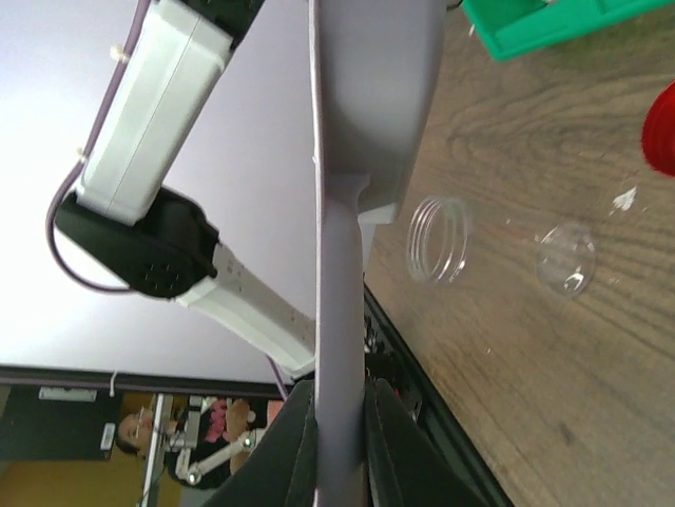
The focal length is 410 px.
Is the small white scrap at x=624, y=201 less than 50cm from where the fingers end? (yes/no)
yes
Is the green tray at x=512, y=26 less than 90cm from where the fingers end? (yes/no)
yes
